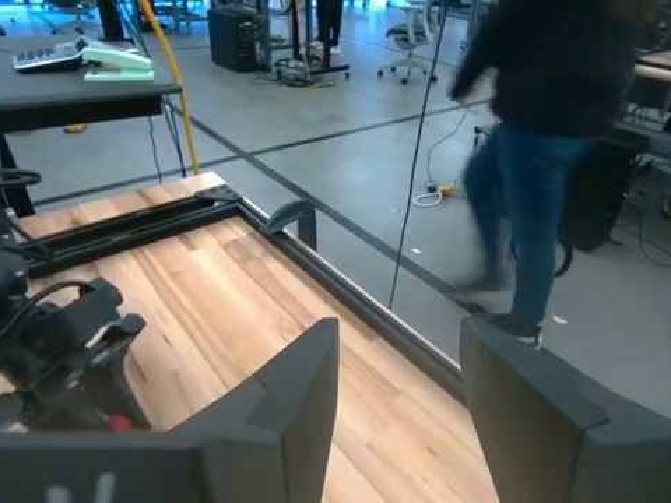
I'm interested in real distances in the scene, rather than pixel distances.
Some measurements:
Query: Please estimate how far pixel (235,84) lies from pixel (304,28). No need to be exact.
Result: 108cm
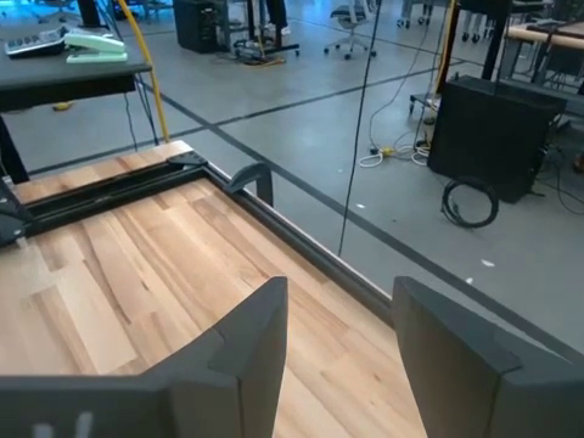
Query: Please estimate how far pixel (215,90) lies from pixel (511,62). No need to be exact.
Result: 258cm
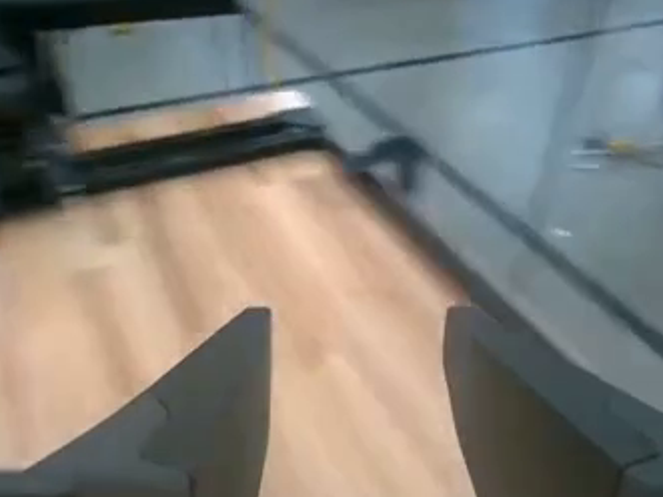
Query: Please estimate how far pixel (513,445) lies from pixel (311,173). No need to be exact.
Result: 71cm
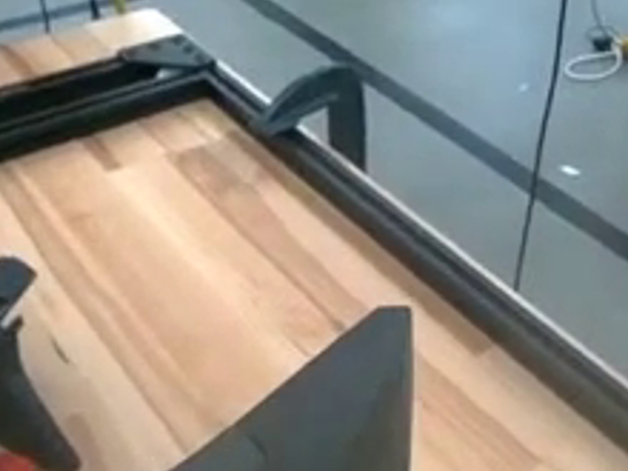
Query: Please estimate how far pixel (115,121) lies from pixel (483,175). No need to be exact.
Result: 152cm
